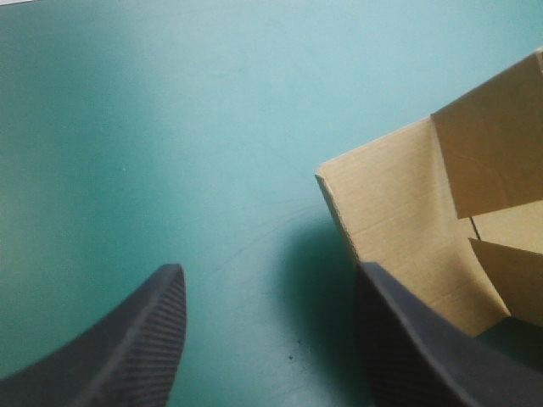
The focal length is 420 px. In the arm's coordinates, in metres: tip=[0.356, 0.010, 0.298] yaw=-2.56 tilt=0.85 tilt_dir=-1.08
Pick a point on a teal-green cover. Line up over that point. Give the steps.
Teal-green cover: pixel (170, 126)
Where the gripper would land: (243, 362)
Offset right in the picture ≈ -0.073 m
Offset up in the picture ≈ 0.213 m
Picture right, in the arm's axes = (cos(yaw), sin(yaw)) = (cos(-2.56), sin(-2.56)) = (-0.836, -0.549)
Picture up, in the arm's axes = (-sin(yaw), cos(yaw)) = (0.549, -0.836)
Move = offset right * picture right + offset up * picture up = -0.073 * (-0.836, -0.549) + 0.213 * (0.549, -0.836) = (0.178, -0.138) m
New position = tip + move = (0.356, 0.010) + (0.178, -0.138) = (0.534, -0.128) m
Distance to move = sqrt(0.178^2 + (-0.138)^2) = 0.225 m
Lined up already (within 0.02 m)? 0.225 >= 0.02, so no
